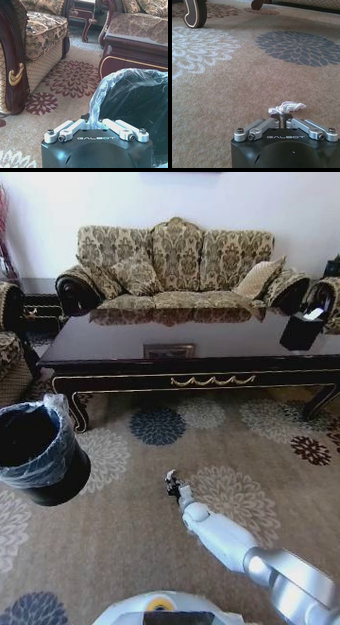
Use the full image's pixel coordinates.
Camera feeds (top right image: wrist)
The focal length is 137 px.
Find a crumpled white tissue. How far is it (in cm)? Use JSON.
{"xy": [287, 106], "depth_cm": 25.2}
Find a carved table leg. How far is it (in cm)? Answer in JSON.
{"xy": [195, 13], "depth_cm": 57.3}
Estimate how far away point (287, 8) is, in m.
1.38
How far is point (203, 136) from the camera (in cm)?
20.8
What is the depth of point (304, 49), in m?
0.53
